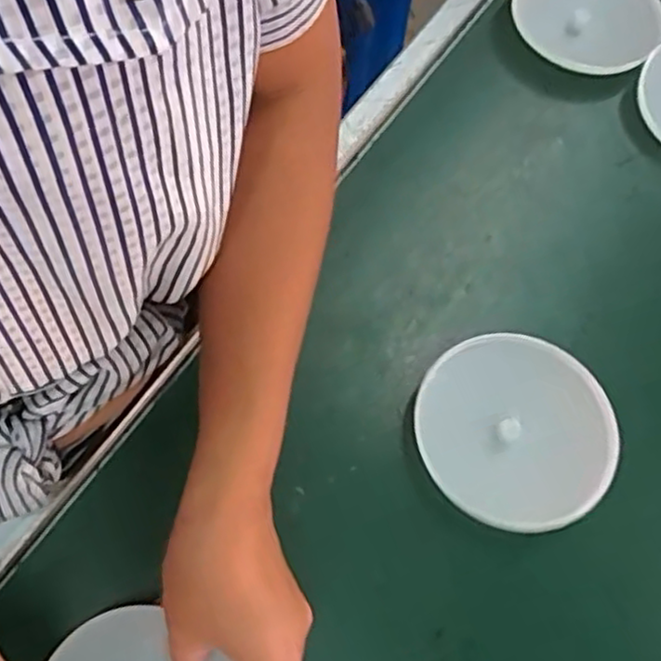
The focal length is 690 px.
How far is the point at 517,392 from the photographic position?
0.443 meters

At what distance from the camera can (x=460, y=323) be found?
0.461 metres

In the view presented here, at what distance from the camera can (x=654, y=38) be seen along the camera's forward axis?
1.817ft

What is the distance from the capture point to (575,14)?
562mm

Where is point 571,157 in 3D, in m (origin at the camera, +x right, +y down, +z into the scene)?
(0.174, -0.128, 0.535)

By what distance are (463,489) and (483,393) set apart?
62mm

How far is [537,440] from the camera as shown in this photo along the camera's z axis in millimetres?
432

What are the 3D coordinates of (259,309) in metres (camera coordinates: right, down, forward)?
(-0.033, -0.010, 0.305)

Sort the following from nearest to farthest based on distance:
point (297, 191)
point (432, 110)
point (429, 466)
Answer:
point (297, 191)
point (429, 466)
point (432, 110)

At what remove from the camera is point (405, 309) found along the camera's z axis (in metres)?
0.464

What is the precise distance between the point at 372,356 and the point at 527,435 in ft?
0.335

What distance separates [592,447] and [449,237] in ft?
0.525

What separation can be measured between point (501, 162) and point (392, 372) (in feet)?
0.618

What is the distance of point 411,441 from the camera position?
0.426 m

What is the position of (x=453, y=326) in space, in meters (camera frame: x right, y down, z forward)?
(0.076, -0.003, 0.459)

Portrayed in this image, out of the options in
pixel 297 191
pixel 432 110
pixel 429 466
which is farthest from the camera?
pixel 432 110

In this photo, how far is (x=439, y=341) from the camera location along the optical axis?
17.84 inches

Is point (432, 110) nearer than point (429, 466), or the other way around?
point (429, 466)

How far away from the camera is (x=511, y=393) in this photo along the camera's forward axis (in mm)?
443

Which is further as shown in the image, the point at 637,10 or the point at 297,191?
the point at 637,10

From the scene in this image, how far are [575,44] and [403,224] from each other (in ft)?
0.703

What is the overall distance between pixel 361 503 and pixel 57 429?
19.2 cm
